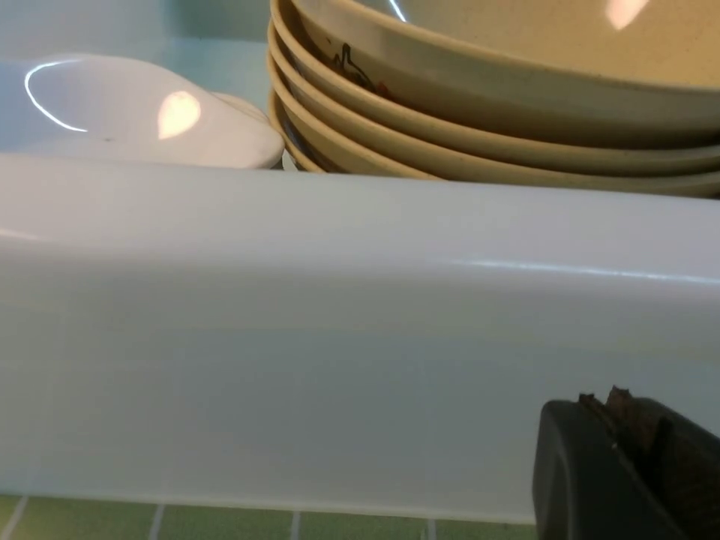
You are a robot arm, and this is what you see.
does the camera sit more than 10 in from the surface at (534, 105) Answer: No
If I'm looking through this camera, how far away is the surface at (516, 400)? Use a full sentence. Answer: The camera depth at the surface at (516, 400) is 7.2 in.
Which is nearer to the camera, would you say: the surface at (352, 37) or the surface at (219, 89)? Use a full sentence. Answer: Measured from the camera, the closer of the surface at (352, 37) and the surface at (219, 89) is the surface at (352, 37).
